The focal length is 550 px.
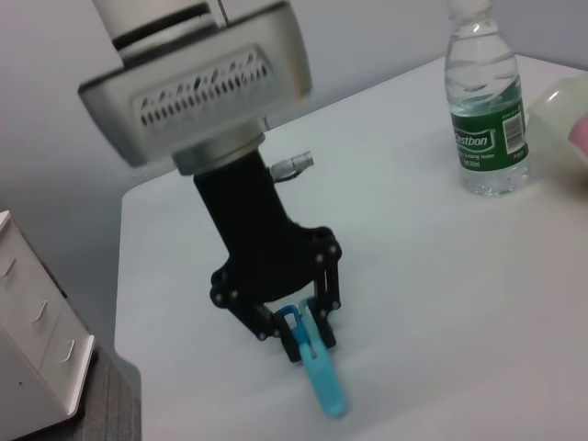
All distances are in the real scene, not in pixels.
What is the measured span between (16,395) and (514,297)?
1.498 metres

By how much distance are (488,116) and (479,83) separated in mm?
29

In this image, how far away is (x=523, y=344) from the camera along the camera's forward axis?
0.360m

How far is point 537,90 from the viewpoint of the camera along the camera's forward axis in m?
0.676

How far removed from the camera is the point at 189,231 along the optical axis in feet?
2.163

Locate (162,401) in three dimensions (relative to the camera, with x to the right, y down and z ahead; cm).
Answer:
(-10.4, 13.6, 42.3)

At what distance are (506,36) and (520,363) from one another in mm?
610

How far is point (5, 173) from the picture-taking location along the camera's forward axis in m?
0.837

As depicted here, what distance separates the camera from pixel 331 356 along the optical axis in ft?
1.329

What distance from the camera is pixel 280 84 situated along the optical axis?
10.50 inches

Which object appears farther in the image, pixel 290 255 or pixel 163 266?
pixel 163 266

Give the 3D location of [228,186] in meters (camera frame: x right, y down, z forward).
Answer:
(-0.042, -0.021, 0.328)

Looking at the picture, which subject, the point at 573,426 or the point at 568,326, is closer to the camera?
the point at 573,426

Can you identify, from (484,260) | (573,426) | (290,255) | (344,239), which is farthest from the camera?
(344,239)

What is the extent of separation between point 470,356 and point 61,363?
1551mm

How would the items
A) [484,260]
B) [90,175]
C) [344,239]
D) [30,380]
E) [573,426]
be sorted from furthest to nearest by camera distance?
[30,380] → [90,175] → [344,239] → [484,260] → [573,426]

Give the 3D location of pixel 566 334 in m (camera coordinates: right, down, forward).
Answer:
(0.168, 0.072, 0.354)

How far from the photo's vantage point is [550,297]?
1.268 feet

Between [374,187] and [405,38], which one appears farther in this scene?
[405,38]

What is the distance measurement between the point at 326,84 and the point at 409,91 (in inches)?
5.86

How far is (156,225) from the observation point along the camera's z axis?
706 mm

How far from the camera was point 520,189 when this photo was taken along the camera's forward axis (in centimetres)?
50.9

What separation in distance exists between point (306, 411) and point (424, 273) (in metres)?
0.152
